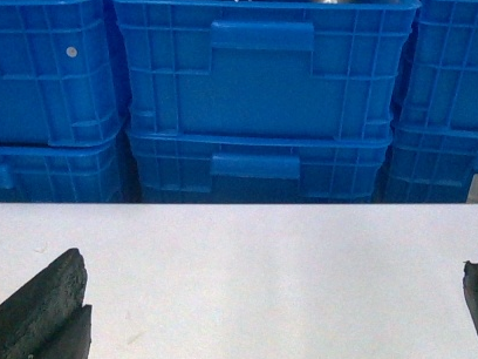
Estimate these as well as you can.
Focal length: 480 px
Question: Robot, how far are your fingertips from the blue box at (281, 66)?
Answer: From the fingertips, the distance to the blue box at (281, 66) comes to 41.4 cm.

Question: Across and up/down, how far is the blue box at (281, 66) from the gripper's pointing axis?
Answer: The sideways and vertical offset from the gripper's axis to the blue box at (281, 66) is 3.6 cm right and 10.8 cm down.

